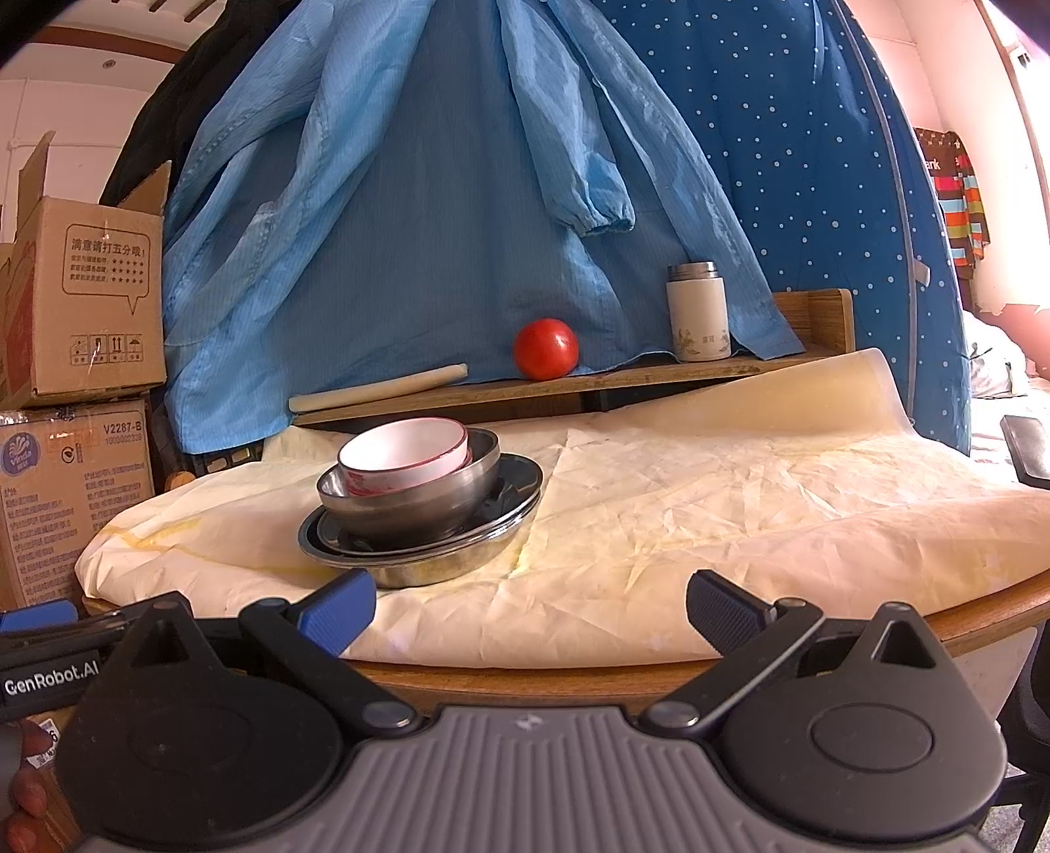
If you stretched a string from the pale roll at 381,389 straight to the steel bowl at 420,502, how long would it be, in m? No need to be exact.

roughly 0.34 metres

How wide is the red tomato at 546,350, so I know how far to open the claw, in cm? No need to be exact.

Best guess: 7 centimetres.

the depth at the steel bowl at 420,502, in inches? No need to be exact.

11 inches from the camera.

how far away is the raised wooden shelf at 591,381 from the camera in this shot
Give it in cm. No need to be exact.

Approximately 51 centimetres.

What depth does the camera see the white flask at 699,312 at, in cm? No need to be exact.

About 49 centimetres from the camera.

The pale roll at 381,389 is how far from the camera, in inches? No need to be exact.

Approximately 23 inches.

